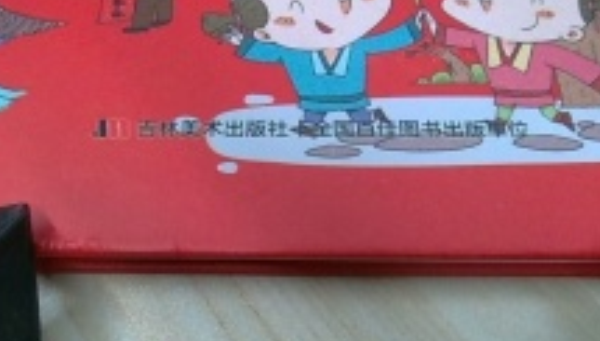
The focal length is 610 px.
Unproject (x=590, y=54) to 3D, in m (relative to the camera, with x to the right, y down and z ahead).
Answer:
(0.046, -0.018, 0.098)

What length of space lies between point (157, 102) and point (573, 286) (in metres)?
0.07

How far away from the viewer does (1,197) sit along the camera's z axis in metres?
0.08

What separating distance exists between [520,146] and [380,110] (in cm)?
2.1

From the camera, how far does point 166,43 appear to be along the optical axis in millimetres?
97

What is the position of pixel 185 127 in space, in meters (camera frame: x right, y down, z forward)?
(-0.017, -0.006, 0.089)

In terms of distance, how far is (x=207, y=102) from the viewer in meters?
0.09

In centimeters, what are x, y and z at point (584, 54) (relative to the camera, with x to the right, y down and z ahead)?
(4.5, -1.8, 9.8)

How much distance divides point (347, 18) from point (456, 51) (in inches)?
0.72

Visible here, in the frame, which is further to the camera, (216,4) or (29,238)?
(216,4)

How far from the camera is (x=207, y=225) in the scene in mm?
83

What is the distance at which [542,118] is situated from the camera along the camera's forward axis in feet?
0.30

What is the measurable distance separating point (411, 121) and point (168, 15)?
4.3 centimetres

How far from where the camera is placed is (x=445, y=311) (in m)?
0.10

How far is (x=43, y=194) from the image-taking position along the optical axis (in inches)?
3.30

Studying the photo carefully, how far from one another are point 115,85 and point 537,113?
0.211 feet

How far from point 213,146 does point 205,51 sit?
0.02m

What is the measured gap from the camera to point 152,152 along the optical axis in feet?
0.29

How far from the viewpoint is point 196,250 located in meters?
0.08
